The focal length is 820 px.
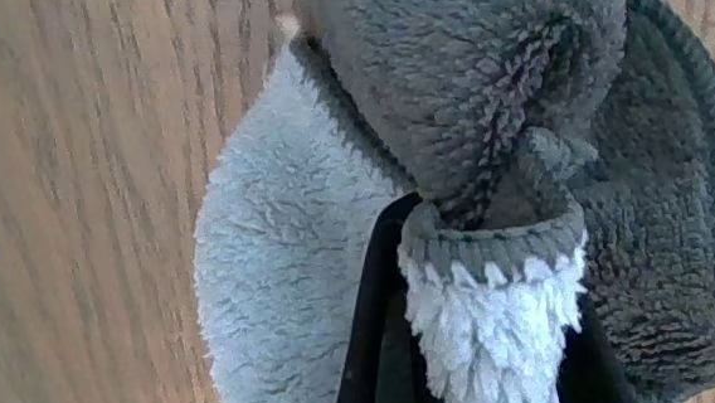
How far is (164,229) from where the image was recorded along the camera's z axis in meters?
0.241

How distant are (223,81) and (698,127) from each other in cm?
12.6

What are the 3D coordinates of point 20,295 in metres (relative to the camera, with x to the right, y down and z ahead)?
(-0.103, 0.029, 0.254)

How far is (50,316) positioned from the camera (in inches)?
10.09

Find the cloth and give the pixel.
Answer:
(455, 49)

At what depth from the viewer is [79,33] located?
8.51 inches

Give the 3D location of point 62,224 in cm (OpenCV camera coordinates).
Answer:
(-8.6, 0.7, 24.2)

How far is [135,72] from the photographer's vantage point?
8.66 inches

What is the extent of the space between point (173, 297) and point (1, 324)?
0.185ft

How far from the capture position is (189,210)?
0.779 feet

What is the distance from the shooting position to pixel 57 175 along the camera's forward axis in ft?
0.772

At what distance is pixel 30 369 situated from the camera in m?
0.266

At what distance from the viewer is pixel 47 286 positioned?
252mm
